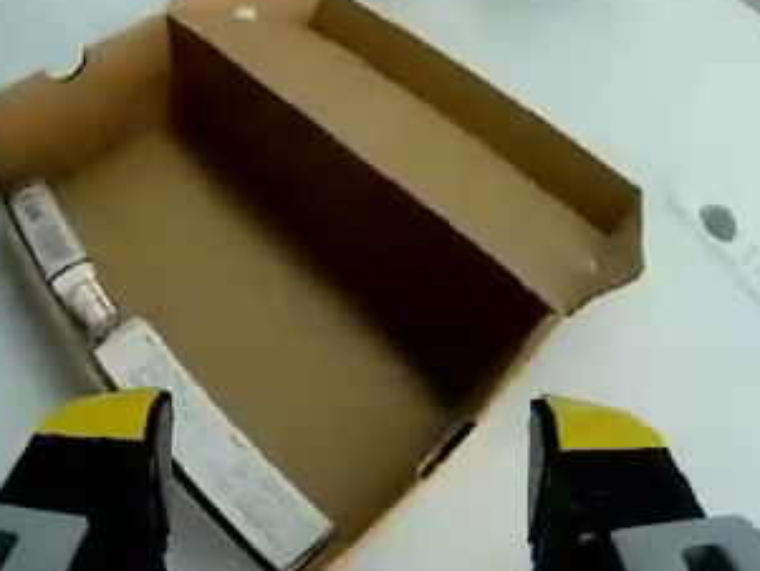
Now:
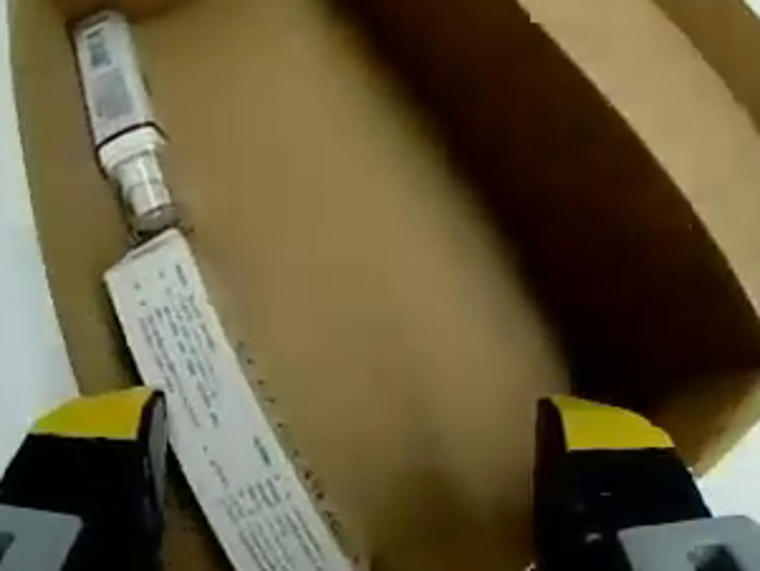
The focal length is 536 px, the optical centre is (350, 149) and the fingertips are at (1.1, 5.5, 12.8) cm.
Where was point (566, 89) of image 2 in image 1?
[378, 190]
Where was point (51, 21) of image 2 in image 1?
out of view
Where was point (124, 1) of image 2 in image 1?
[43, 169]
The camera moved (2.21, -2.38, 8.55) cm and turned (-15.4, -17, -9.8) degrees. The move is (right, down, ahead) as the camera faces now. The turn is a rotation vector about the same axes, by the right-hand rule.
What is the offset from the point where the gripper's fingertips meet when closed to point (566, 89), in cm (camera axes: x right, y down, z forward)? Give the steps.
Same point in image 1: (378, 190)
Lens distortion: too large to triangulate
Depth by eye: about 15.1 cm
Right of the camera: about 6.5 cm
Down from the camera: about -1.8 cm
From the fingertips = (right, down, depth) - fingertips = (6.5, -1.8, 15.1) - (1.1, 5.5, 12.8) = (5.4, -7.3, 2.3) cm
Would the fingertips close on that exact spot? no
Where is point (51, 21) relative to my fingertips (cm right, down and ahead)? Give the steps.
Same point in image 1: out of view, so can't triangulate
Depth by eye: about 21.7 cm
Right of the camera: about -13.9 cm
Down from the camera: about -6.0 cm
From the fingertips = (right, down, depth) - fingertips = (-13.9, -6.0, 21.7) - (1.1, 5.5, 12.8) = (-15.0, -11.5, 8.9) cm
Would the fingertips close on that exact spot? no
